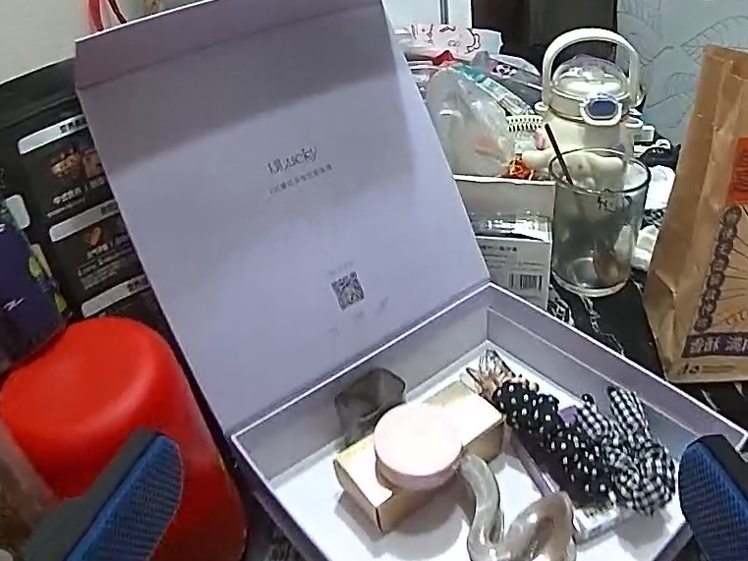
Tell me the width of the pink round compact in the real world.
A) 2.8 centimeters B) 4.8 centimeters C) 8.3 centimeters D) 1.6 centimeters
B) 4.8 centimeters
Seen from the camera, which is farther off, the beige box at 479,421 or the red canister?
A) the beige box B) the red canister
A) the beige box
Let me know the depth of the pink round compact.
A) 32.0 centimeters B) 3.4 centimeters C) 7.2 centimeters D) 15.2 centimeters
A) 32.0 centimeters
